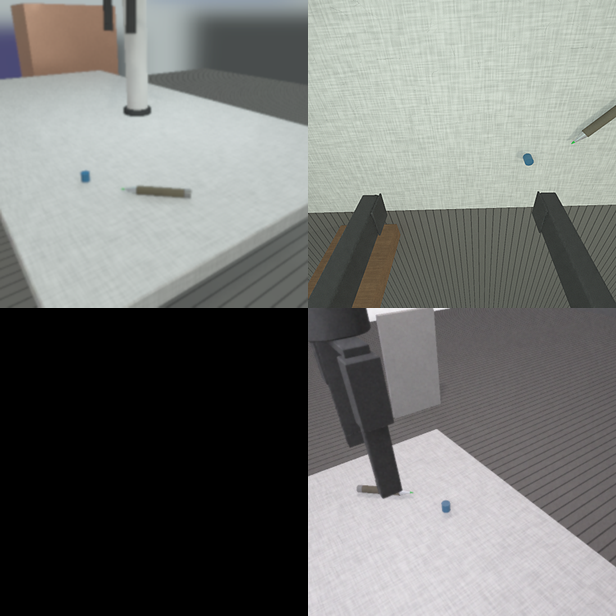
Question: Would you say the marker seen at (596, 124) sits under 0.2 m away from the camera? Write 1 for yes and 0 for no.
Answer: 0

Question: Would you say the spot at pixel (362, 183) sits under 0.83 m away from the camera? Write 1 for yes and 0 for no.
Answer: 1

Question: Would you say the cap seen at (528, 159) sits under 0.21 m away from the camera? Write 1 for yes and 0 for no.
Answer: 0

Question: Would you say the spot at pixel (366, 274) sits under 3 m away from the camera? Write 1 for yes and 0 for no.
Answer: 1

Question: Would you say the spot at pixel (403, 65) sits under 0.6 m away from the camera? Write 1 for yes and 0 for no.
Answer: 1

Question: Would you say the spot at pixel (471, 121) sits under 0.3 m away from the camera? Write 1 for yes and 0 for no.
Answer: 0

